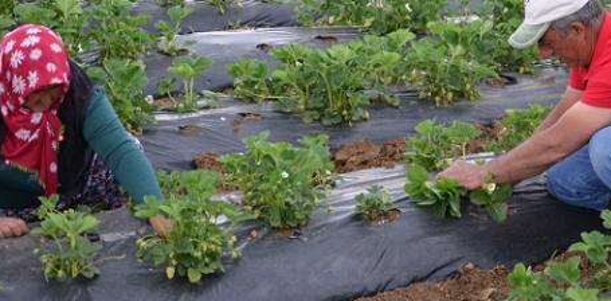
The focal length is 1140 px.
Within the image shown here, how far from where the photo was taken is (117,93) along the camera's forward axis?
16.7ft

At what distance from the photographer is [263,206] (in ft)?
13.7

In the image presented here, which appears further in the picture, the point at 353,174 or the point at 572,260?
the point at 353,174

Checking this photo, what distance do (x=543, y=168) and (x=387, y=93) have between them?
1.65m

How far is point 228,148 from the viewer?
5.29m

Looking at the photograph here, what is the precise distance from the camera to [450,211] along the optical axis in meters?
4.26

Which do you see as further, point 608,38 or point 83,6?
point 83,6

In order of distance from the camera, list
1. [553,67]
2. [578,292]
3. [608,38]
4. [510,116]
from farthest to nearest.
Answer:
[553,67] → [510,116] → [608,38] → [578,292]

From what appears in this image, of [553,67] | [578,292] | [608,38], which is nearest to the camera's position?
[578,292]

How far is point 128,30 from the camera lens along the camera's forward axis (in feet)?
19.5

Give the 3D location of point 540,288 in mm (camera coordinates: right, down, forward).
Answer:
(718, 421, 3480)

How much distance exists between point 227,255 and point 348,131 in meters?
1.55

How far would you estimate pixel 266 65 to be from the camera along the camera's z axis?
5857 mm

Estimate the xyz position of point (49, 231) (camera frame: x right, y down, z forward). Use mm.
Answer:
(-823, 260, 3667)

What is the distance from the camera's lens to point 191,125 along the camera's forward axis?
17.8 ft

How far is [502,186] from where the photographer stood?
415 cm

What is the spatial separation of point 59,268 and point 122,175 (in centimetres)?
42

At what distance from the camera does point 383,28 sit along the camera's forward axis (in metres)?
6.64

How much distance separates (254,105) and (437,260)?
5.95 ft

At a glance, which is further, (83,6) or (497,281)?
(83,6)

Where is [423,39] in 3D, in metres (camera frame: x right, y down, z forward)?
(0.62, -0.58, 5.98)

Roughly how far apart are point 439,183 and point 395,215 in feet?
0.76

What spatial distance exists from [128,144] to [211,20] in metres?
3.35
